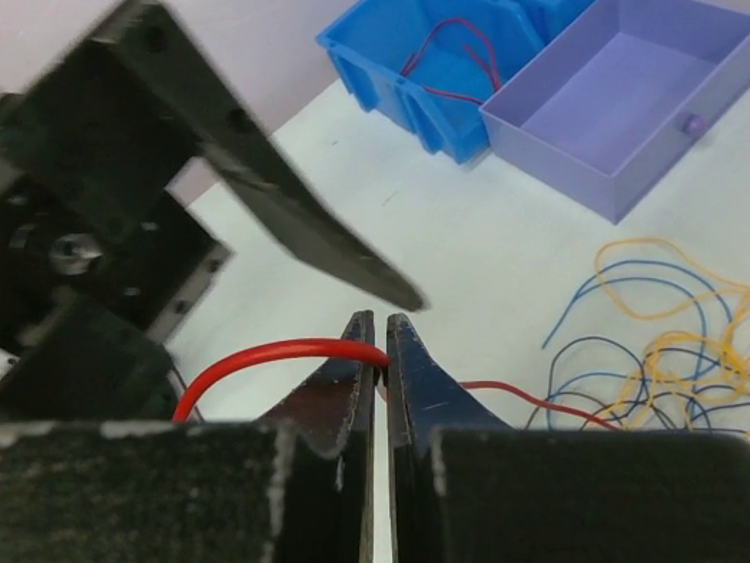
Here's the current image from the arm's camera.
Considering the location of the purple box seen at 649,68, what displacement along the camera's left/right, up/down and forward/back would the blue bin seen at 369,43 need to reach it? (in centimetres)
31.0 right, 6.7 down, 10.8 back
Hey, quick question: would the purple box seen at 649,68 be too wide for the gripper if the fingers open to 10 cm? Answer yes or no.
yes
